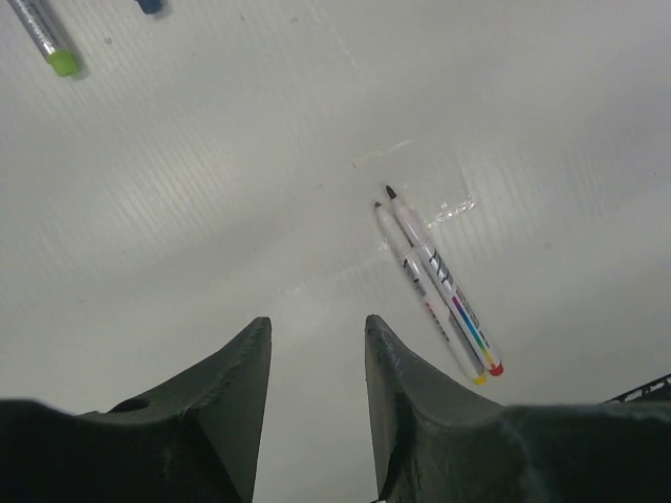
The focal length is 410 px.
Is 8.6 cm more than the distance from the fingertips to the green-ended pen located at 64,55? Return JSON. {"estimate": false}
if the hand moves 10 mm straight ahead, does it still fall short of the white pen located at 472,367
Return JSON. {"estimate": true}
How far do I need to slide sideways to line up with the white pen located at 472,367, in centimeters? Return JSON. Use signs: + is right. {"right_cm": 8.7}
